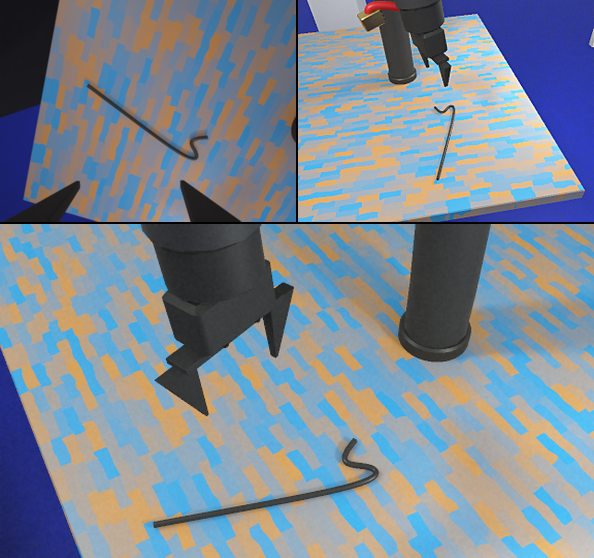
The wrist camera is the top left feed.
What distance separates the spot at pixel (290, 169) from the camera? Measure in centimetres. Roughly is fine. The spot at pixel (290, 169) is at a depth of 34 cm.
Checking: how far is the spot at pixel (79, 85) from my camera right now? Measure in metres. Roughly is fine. In this image, the depth of the spot at pixel (79, 85) is roughly 0.31 m.
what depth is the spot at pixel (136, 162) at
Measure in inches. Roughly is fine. The camera sees the spot at pixel (136, 162) at a depth of 13 in.
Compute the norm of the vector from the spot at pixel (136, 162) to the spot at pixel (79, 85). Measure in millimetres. As the crow flies, the spot at pixel (136, 162) to the spot at pixel (79, 85) is 180 mm.
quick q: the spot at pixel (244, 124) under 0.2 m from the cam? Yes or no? No
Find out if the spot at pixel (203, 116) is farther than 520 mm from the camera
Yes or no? No
